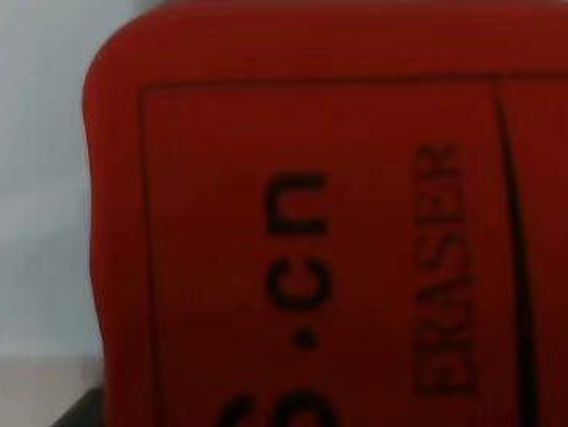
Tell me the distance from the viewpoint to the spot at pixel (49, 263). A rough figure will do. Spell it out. one hundred thirteen millimetres
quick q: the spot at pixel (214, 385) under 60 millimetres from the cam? no
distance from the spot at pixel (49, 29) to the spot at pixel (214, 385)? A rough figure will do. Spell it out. forty-three millimetres
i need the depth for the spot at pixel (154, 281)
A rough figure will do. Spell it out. eighty-seven millimetres
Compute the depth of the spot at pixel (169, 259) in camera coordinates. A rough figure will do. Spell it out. eighty-six millimetres
